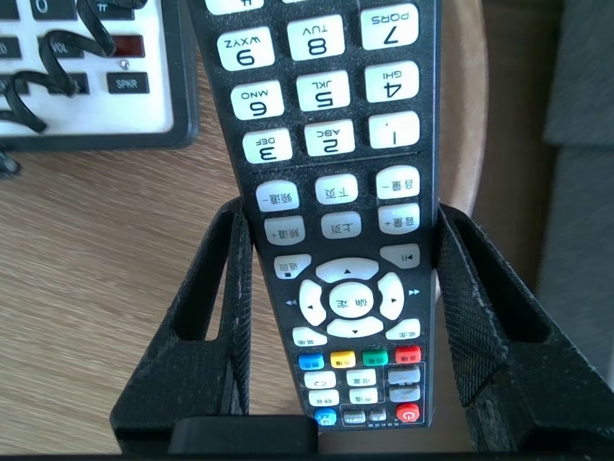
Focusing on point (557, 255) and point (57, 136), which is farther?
point (557, 255)

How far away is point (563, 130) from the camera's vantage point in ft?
2.01

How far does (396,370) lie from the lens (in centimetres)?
12.6

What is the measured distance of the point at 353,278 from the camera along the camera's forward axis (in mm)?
114

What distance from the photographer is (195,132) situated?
0.597ft

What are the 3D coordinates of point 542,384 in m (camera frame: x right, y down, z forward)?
(0.038, 0.025, 0.067)

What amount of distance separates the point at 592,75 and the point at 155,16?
1.976 ft

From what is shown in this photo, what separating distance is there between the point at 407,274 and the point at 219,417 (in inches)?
2.69

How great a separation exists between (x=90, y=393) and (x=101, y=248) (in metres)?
0.08

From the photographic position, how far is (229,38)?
89mm

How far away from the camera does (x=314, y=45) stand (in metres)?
0.09

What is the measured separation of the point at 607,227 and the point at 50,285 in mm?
634

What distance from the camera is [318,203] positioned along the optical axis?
10.5cm

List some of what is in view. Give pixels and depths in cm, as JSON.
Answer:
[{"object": "black remote control", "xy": [340, 192], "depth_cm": 10.4}]

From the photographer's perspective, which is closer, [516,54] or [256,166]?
[256,166]

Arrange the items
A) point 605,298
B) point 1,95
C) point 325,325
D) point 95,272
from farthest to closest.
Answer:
point 605,298
point 95,272
point 1,95
point 325,325

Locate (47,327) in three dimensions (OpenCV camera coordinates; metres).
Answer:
(-0.135, 0.050, 0.216)

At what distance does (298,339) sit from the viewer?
0.12m
